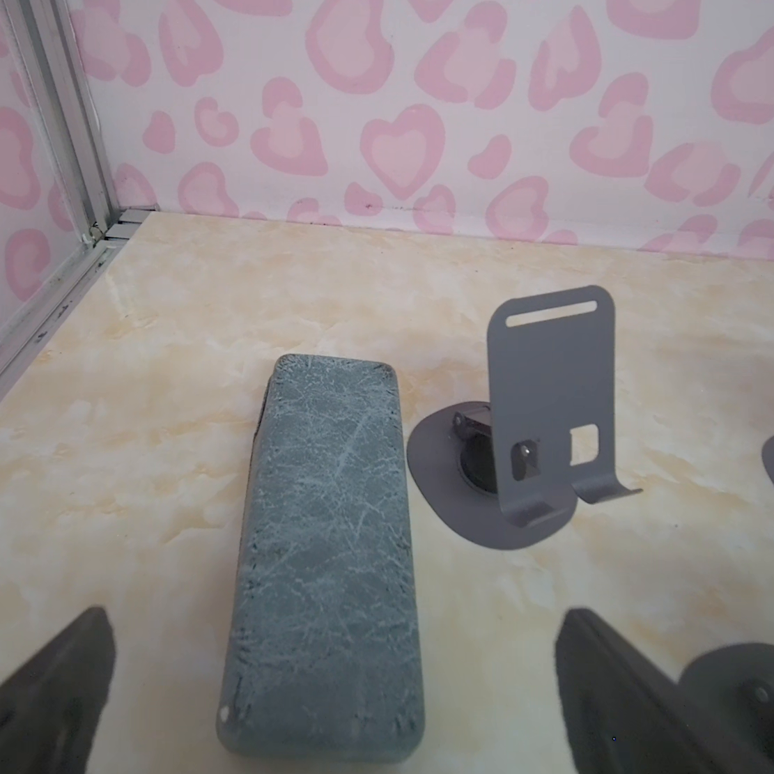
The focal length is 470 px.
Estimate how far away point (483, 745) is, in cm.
16.5
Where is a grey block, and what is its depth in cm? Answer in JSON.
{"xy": [320, 683], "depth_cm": 15.0}
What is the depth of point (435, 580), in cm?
20.6
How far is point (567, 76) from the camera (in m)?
0.370
